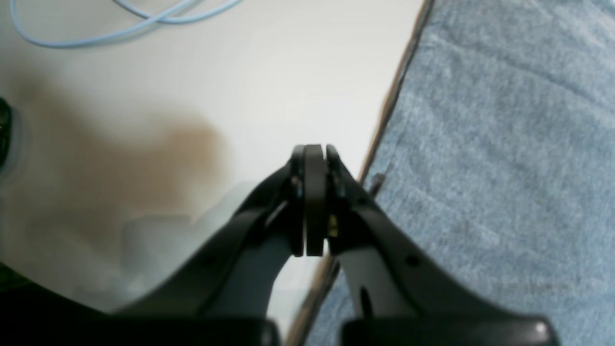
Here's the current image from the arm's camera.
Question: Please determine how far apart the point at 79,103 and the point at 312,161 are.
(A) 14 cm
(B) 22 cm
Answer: (B) 22 cm

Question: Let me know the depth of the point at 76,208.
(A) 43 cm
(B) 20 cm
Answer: (B) 20 cm

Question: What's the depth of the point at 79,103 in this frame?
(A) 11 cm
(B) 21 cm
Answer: (B) 21 cm

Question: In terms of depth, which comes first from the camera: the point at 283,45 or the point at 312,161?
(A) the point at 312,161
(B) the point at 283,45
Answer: (A) the point at 312,161

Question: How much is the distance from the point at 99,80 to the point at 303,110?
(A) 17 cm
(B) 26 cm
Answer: (A) 17 cm

